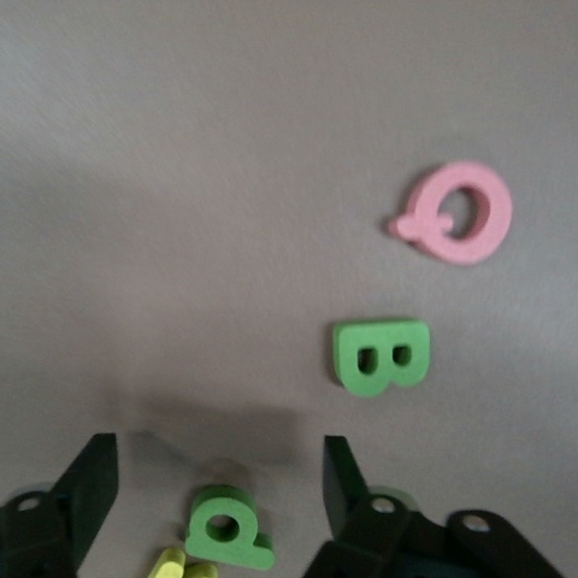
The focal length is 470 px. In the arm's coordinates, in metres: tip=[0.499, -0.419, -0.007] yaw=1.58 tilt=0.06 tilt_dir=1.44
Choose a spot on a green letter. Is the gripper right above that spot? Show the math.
Green letter: at (226, 530)
Spot straight below the gripper: (219, 465)
Error right in the picture ≈ 0.002 m
Error up in the picture ≈ -0.024 m
Picture right, in the arm's axes = (cos(yaw), sin(yaw)) = (cos(1.58), sin(1.58)) = (-0.009, 1.000)
Picture up, in the arm's axes = (-sin(yaw), cos(yaw)) = (-1.000, -0.009)
Move = error right * picture right + error up * picture up = 0.002 * (-0.009, 1.000) + (-0.024) * (-1.000, -0.009) = (0.024, 0.002) m
Target = tip + move = (0.499, -0.419) + (0.024, 0.002) = (0.523, -0.417) m
Distance to move = sqrt(0.024^2 + 0.002^2) = 0.024 m
Lined up (within 0.02 m)? 0.024 >= 0.02, so no
